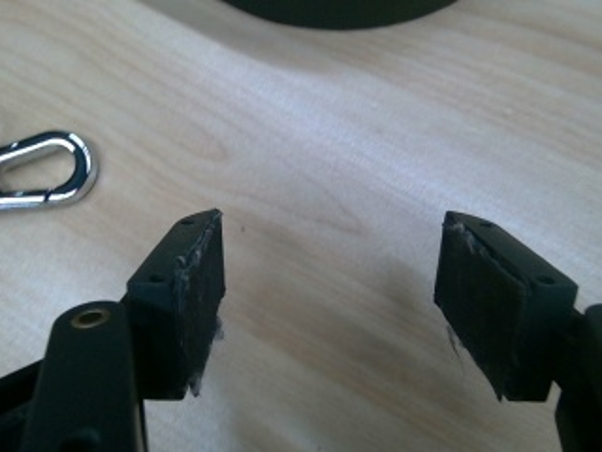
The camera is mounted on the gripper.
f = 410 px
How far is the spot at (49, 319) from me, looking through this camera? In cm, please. roughly 11.9 centimeters
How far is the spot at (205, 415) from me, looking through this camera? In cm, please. roughly 11.2 centimeters
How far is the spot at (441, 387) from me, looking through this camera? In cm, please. roughly 11.2 centimeters
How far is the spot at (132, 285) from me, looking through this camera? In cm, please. roughly 6.7 centimeters
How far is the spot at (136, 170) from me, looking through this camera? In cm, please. roughly 12.9 centimeters
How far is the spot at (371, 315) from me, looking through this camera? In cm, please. roughly 11.7 centimeters
